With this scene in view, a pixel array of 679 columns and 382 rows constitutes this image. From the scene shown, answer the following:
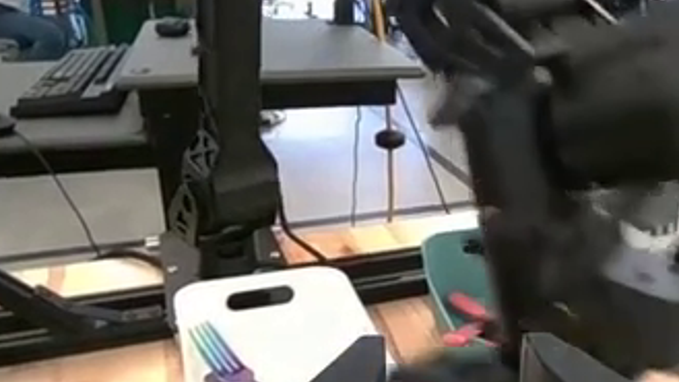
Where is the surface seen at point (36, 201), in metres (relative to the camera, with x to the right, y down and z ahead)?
(-1.334, 0.053, 3.084)

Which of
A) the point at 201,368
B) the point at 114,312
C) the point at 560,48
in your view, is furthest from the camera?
the point at 114,312

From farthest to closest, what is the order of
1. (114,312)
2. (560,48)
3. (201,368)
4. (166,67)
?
(166,67) → (114,312) → (201,368) → (560,48)

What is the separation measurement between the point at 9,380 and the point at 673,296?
1.755 ft

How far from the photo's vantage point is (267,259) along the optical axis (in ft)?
2.15

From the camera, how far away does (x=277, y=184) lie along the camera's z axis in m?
0.60

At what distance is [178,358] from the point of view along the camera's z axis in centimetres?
59.4

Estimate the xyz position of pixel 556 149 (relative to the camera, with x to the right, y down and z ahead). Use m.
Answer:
(0.091, -0.017, 0.275)

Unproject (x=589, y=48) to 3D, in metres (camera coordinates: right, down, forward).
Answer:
(0.099, -0.056, 0.262)

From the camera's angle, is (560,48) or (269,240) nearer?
(560,48)

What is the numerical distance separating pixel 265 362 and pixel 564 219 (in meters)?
0.35

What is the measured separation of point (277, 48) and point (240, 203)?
0.69m

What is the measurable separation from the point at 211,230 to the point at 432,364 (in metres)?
0.36

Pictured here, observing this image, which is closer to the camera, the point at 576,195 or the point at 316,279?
the point at 576,195

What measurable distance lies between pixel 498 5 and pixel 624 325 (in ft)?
0.47

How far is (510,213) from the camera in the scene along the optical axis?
28.5cm

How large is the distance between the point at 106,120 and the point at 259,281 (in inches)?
24.13

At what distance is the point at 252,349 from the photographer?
56.5 cm

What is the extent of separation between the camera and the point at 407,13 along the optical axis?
31.1 cm

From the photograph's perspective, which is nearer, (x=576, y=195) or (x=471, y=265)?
(x=576, y=195)

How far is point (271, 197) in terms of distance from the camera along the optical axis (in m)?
0.60

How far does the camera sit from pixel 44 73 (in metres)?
1.27

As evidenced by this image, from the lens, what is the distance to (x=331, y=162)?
3.39m
